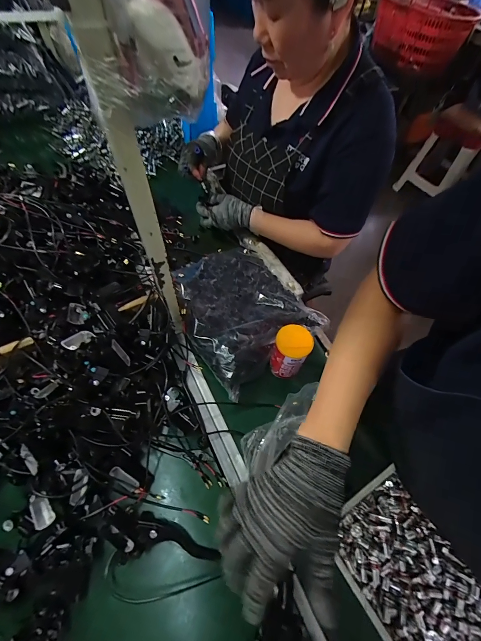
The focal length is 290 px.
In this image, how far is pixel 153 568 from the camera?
0.423 metres

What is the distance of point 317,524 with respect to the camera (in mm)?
238

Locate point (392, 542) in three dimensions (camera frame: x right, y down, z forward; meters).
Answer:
(0.213, 0.310, 0.376)

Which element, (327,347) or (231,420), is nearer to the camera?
(231,420)

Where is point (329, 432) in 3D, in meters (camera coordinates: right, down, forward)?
(0.104, 0.130, 0.319)

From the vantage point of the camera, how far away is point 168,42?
24.3cm

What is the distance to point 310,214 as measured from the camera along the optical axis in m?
0.657

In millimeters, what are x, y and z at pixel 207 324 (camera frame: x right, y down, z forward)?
(-62, 10, 563)

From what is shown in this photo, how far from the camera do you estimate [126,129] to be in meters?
0.294

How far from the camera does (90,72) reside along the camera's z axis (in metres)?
0.254

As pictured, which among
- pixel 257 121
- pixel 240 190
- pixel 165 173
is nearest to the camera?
pixel 257 121

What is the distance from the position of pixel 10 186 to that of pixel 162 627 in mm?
916

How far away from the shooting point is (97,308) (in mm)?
493

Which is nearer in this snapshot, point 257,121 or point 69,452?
point 69,452

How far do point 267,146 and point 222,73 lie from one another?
215.3cm

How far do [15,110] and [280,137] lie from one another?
3.018ft

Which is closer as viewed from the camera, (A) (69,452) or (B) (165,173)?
(A) (69,452)

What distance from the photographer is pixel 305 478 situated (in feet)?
0.857

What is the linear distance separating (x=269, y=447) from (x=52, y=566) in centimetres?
33.9

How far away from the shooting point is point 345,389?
12.93 inches

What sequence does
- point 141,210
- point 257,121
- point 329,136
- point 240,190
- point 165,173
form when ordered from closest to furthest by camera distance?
point 141,210 → point 329,136 → point 257,121 → point 240,190 → point 165,173

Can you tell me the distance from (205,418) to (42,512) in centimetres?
26.5

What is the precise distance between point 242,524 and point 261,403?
30.1 cm
